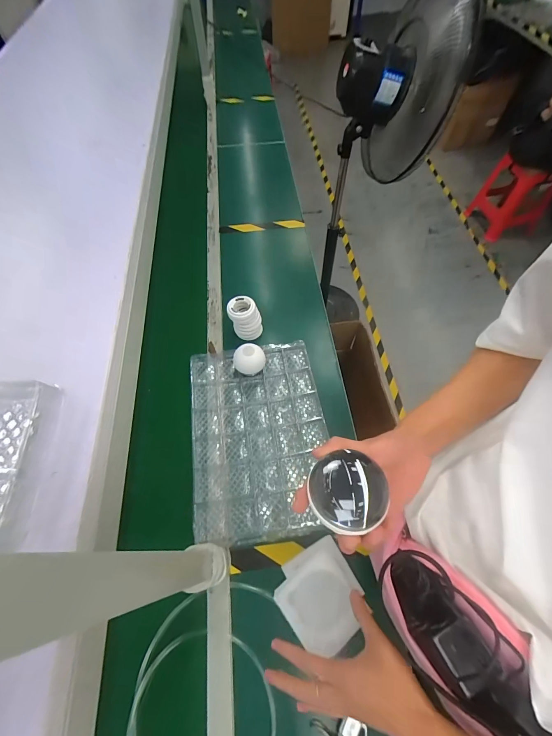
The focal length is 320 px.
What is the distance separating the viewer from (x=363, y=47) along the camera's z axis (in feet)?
2.893

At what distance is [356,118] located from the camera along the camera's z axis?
40.24 inches

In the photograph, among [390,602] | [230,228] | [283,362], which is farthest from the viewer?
[230,228]

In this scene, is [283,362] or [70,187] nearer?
[283,362]

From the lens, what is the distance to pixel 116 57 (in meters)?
1.230

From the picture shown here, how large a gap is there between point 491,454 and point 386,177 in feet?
3.502

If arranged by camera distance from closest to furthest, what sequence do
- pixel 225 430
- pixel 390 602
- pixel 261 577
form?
pixel 390 602, pixel 261 577, pixel 225 430

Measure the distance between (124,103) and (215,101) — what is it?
60.7cm

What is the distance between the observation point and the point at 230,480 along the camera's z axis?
2.258 feet

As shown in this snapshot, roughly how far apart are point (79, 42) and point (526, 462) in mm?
1838

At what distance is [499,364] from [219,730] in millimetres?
708

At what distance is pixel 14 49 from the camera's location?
44.24 inches

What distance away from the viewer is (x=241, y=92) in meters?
1.714

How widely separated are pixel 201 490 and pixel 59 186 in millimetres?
1491

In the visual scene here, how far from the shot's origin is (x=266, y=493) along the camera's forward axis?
668 millimetres

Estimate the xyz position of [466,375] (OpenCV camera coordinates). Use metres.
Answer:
(0.247, 0.009, 0.411)

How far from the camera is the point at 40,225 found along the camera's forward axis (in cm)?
138.8

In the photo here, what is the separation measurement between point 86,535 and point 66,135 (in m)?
1.689

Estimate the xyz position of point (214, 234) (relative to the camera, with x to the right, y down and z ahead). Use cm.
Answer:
(-22.3, -48.1, 114.4)

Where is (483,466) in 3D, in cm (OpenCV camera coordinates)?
(23.9, 11.3, 36.4)

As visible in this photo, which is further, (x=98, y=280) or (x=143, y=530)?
(x=98, y=280)

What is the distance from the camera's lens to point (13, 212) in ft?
4.298

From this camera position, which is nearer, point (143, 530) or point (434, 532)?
point (434, 532)
